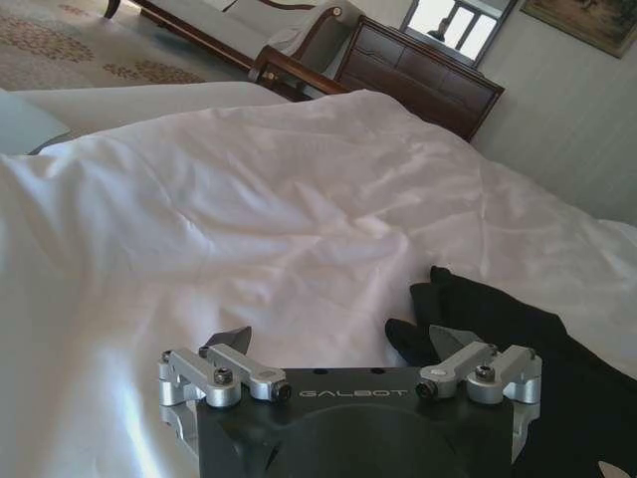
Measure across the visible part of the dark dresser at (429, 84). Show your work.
Real size ≈ 110.6 cm
Endpoints: (348, 48), (488, 110)
Size in pixels = √((488 - 348)² + (110 - 48)²) = 153 px
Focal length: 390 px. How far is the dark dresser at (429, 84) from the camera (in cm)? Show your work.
Depth = focal length × real size / size in pixels = 390 × 110.6 / 153 = 281.9 cm
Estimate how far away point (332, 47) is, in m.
2.922
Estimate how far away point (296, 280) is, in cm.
35.3
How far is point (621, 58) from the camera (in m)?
2.780
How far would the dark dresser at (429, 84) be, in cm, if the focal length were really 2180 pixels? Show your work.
Depth = focal length × real size / size in pixels = 2180 × 110.6 / 153 = 1575.9 cm
